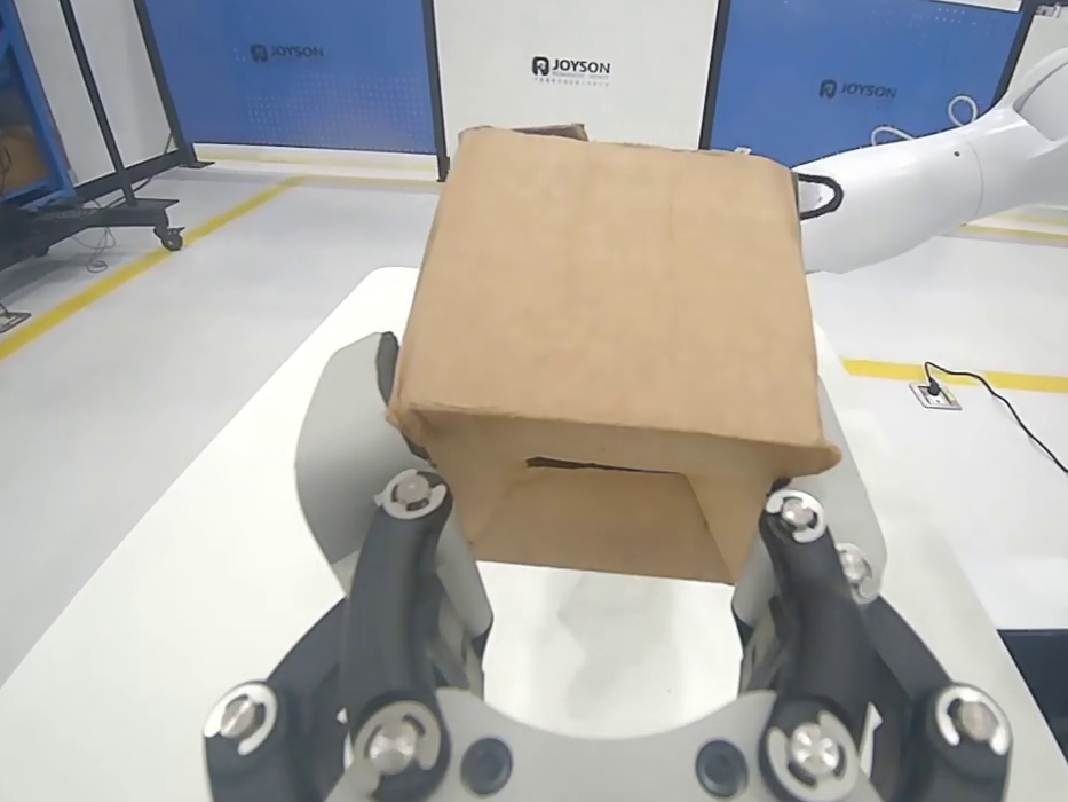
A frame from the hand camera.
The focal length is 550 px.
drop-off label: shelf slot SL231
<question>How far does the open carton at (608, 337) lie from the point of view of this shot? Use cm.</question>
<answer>about 10.3 cm</answer>
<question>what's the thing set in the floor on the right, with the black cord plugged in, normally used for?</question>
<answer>supplying power</answer>
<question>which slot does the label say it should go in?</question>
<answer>it should go in slot SL231.</answer>
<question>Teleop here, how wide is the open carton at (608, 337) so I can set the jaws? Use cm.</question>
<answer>about 7.7 cm</answer>
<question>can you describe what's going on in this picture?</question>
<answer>a two-fingered gripper is around a cardboard box over a white table. behind it there's a pale floor with yellow lines and some blue and white panels. part of a white robot arm is visible on the right.</answer>
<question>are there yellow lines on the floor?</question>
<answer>yes, there are yellow lines on the floor.</answer>
